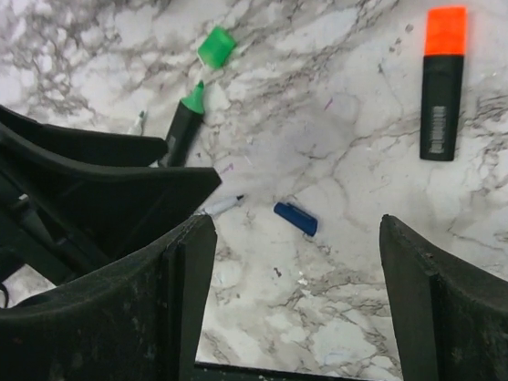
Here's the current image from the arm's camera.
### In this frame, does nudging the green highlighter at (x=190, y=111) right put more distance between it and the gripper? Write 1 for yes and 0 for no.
0

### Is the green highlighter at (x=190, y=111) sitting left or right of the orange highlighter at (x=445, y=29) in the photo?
left

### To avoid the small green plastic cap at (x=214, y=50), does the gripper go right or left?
right

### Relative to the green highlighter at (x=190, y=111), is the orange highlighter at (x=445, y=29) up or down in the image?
up

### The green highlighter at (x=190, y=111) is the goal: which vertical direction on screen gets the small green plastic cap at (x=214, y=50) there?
down

